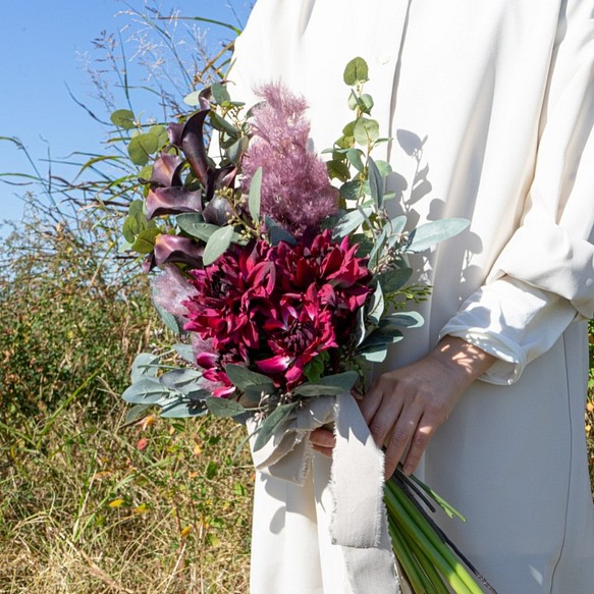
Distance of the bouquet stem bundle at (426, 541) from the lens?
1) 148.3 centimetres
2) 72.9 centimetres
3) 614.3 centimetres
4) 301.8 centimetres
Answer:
1
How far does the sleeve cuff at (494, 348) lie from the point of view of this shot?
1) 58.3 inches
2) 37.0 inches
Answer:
1
